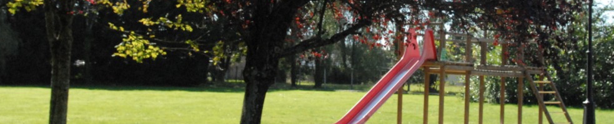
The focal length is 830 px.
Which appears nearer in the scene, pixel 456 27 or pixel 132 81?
pixel 456 27

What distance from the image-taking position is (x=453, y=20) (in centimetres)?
879

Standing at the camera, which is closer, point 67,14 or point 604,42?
point 67,14

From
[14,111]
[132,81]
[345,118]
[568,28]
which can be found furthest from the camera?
[132,81]

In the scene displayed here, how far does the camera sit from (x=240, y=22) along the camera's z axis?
9141mm

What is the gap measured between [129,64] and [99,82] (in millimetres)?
2089

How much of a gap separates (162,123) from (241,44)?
27.1ft

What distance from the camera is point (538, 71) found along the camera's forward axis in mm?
18797

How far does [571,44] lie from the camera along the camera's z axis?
30.9 feet

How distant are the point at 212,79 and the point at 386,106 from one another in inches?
1251

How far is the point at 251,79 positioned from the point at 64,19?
2219 mm

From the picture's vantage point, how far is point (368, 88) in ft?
179

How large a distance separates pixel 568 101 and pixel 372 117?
1335 centimetres

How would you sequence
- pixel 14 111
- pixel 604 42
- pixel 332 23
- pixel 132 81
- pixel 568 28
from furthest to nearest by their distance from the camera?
pixel 132 81, pixel 604 42, pixel 14 111, pixel 332 23, pixel 568 28

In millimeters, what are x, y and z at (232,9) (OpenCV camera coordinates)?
(-795, -565, 8955)

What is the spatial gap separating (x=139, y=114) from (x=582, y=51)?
1739cm

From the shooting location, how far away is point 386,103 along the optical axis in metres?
31.3

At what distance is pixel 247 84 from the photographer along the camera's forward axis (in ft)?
31.6

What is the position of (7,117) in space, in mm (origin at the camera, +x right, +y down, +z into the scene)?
(-6841, 1262, 19357)

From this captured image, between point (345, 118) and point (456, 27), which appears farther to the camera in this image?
point (345, 118)

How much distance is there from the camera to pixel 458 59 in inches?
1289

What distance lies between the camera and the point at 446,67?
17.3m

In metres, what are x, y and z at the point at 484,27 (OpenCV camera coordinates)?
(1.94, -0.38, 9.01)
